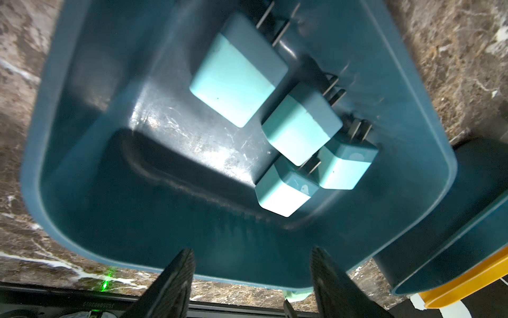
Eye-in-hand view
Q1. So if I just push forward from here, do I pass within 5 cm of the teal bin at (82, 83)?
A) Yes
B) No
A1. B

